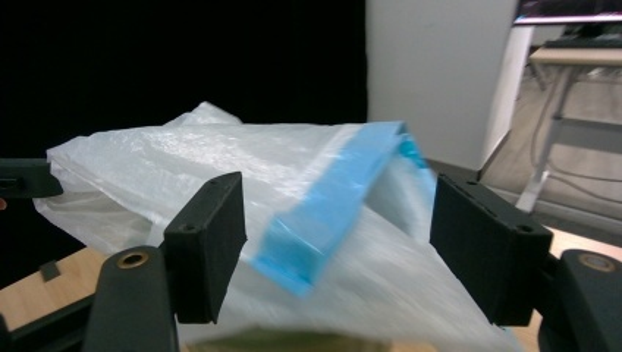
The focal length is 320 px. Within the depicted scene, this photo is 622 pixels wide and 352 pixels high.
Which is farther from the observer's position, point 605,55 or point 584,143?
point 584,143

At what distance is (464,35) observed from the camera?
1567 millimetres

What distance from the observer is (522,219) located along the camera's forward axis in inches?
2.67

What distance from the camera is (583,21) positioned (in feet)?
4.474

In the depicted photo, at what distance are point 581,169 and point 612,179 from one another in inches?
5.72

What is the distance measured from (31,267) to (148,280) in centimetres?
137.7

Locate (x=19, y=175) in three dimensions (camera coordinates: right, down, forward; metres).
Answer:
(-0.195, 0.000, 0.212)

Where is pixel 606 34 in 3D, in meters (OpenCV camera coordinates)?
(1.301, -0.620, 1.398)

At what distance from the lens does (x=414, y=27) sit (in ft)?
5.524

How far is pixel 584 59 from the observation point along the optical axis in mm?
1160

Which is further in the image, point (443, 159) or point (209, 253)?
point (443, 159)

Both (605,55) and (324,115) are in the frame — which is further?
(324,115)

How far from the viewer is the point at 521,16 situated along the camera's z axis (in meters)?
1.451

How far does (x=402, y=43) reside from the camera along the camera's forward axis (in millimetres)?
1757

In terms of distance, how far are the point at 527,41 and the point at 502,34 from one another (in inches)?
22.49

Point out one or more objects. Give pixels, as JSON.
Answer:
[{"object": "strip", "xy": [330, 213]}]

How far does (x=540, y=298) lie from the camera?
0.064 metres

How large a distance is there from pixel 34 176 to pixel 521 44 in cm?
218.6
